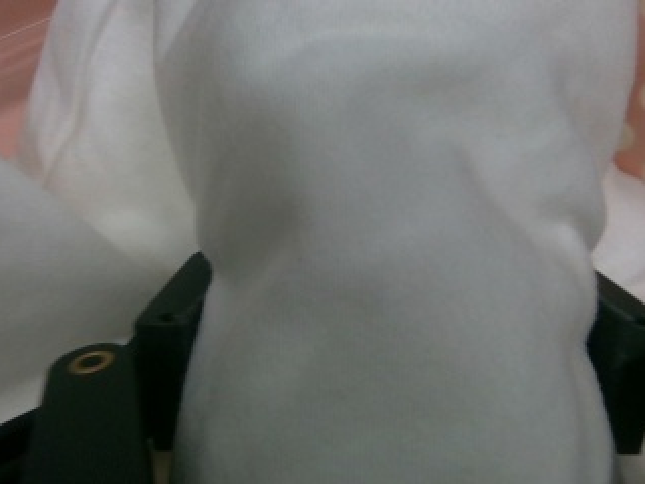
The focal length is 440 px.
(1) Give the depth of the spot at pixel (19,89) relative to the camera. In centimetres, please.
Solution: 14.5 cm
(2) depth from camera for the spot at pixel (639,380)
In centimetres, please.
Solution: 6.6 cm
(3) What's the range from the camera to the spot at pixel (29,91) (centimetres)?
Solution: 14.5 cm
(4) Work out how far the spot at pixel (639,128) is from the camera's viewpoint. In centimetres, please.
Solution: 10.7 cm
(5) Could you estimate how far the spot at pixel (643,130) is from the camera (centimetres)?
Solution: 10.7 cm
